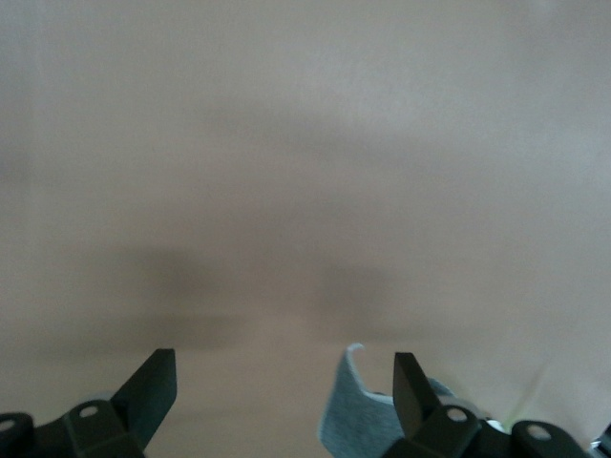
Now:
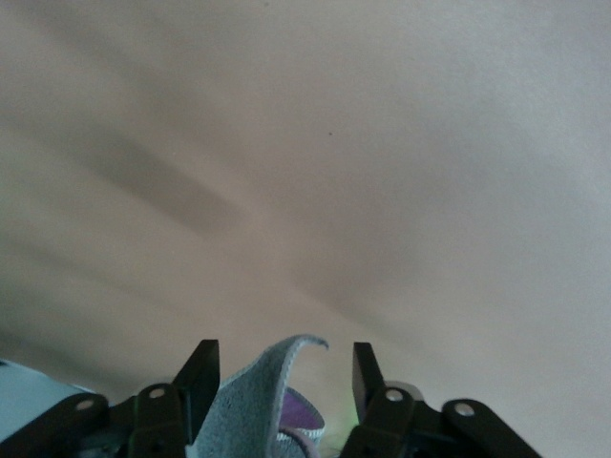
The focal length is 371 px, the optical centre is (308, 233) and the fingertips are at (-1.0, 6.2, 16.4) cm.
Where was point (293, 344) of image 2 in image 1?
[347, 357]
